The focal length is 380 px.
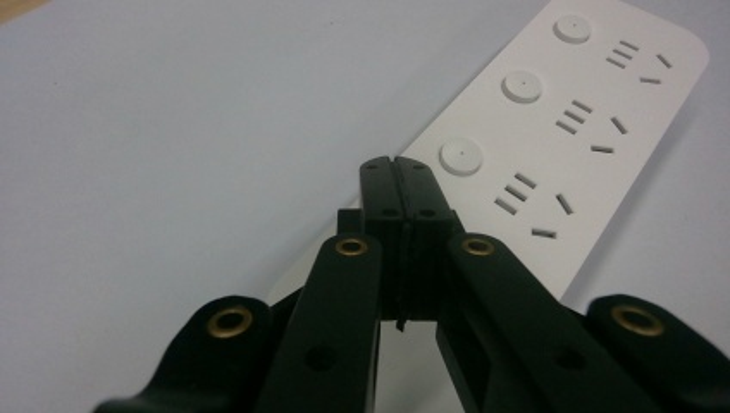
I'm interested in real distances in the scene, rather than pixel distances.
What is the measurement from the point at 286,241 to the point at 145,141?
0.290ft

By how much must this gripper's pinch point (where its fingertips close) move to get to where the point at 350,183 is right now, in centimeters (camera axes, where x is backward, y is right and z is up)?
(-5.5, -1.1, 0.6)

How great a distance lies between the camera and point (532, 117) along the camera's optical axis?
0.139m

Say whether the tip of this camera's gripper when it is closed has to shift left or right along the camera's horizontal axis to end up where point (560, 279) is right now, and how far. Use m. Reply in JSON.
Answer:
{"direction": "right", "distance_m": 0.055}

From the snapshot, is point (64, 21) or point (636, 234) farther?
point (64, 21)

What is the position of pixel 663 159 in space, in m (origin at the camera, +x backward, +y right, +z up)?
(-0.165, 0.133, 0.021)

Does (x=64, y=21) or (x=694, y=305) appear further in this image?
(x=64, y=21)

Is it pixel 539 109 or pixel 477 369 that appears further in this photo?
pixel 539 109

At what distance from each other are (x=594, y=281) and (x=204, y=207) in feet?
0.526

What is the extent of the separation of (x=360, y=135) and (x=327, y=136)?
15 mm

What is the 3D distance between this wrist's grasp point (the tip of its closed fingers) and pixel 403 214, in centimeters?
2.2

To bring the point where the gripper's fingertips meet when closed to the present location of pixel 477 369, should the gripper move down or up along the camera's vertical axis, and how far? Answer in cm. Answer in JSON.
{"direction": "down", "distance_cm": 3.4}

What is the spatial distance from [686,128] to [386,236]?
6.86 inches

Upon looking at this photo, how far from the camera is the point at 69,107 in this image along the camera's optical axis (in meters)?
0.187

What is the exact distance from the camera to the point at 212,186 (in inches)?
6.47

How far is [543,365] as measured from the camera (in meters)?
0.050

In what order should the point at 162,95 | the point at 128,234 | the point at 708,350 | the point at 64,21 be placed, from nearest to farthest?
the point at 708,350 < the point at 128,234 < the point at 162,95 < the point at 64,21

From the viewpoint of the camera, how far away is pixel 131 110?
185 millimetres

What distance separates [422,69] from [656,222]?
12.5 centimetres

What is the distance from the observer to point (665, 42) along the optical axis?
6.08 inches

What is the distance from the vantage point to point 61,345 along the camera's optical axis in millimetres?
136

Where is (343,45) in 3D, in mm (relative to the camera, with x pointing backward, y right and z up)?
(-201, -12, 87)

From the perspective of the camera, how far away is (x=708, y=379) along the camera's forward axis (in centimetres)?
5.0

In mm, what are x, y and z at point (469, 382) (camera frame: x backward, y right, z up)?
(-70, 19, -33)

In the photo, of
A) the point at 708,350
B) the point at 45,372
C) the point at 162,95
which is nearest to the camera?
the point at 708,350

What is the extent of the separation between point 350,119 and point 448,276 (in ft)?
0.388

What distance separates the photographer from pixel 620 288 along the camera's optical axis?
141mm
